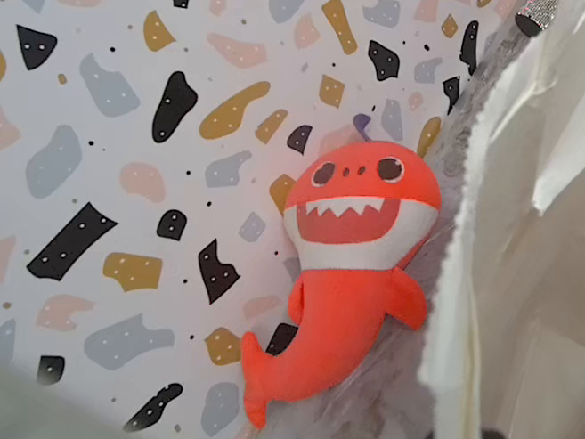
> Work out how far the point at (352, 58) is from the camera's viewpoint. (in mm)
556 millimeters
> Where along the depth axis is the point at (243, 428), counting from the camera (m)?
0.569 meters
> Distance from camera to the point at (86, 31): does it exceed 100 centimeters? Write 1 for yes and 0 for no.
0
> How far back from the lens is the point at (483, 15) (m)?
0.622 meters
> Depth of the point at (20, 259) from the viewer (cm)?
46.5 centimeters
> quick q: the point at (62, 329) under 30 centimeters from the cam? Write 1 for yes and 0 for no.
0
